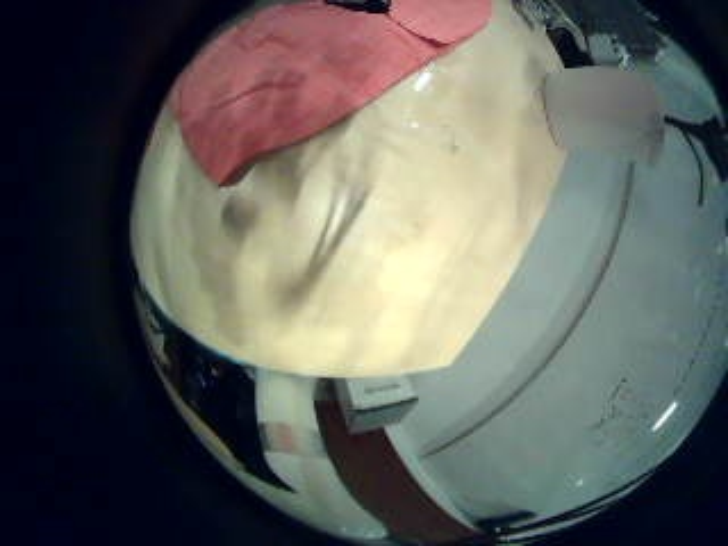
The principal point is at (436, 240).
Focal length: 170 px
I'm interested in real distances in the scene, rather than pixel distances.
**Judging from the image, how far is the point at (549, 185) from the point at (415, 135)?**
Estimated: 29.8 centimeters.

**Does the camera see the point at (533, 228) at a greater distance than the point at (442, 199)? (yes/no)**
Yes

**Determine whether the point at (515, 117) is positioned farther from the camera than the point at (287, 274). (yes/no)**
Yes

